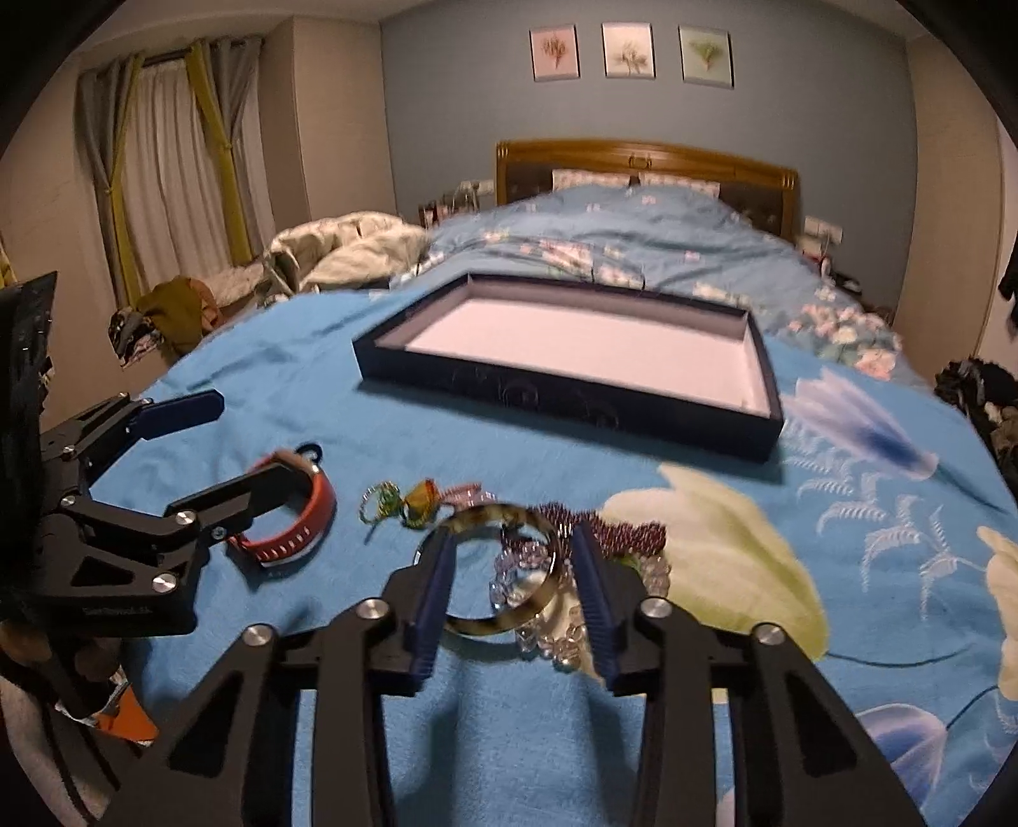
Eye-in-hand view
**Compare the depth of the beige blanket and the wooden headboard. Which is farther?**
The wooden headboard is the more distant one.

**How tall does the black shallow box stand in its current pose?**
It stands 3 centimeters high.

